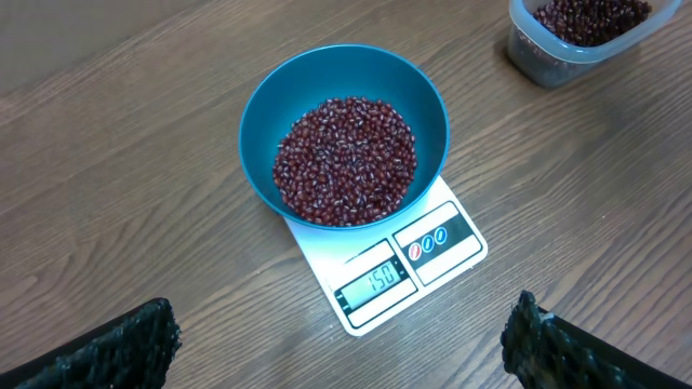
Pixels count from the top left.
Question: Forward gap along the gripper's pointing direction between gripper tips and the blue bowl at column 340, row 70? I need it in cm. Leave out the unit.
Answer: 27.4

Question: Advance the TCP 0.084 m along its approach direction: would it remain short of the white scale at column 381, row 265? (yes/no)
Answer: Yes

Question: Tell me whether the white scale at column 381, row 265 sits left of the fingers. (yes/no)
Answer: No

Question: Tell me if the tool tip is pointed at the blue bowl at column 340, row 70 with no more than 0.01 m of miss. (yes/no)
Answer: No

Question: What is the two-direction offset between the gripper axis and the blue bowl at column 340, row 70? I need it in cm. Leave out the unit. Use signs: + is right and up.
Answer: -0.7, 3.3

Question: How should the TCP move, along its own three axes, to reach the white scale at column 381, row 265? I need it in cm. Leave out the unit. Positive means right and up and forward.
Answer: 3.1, -12.7, 19.0

